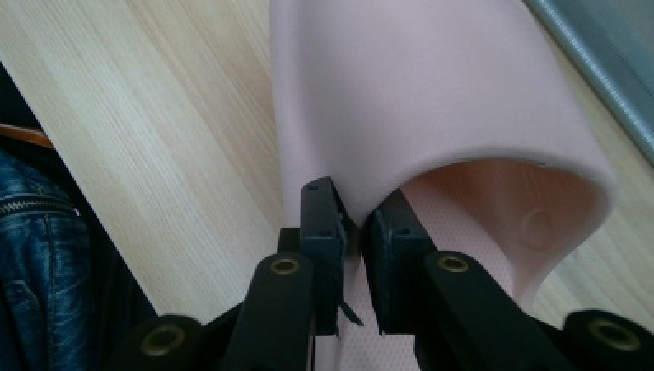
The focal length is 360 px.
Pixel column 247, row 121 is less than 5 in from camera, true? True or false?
False.
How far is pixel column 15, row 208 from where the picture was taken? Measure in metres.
0.235 m.
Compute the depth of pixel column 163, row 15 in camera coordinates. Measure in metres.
0.217 m.
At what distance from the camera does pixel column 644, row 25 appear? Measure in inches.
8.7 in.
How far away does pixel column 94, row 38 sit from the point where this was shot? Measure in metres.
0.214 m.
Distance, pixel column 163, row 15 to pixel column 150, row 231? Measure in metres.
0.132 m.
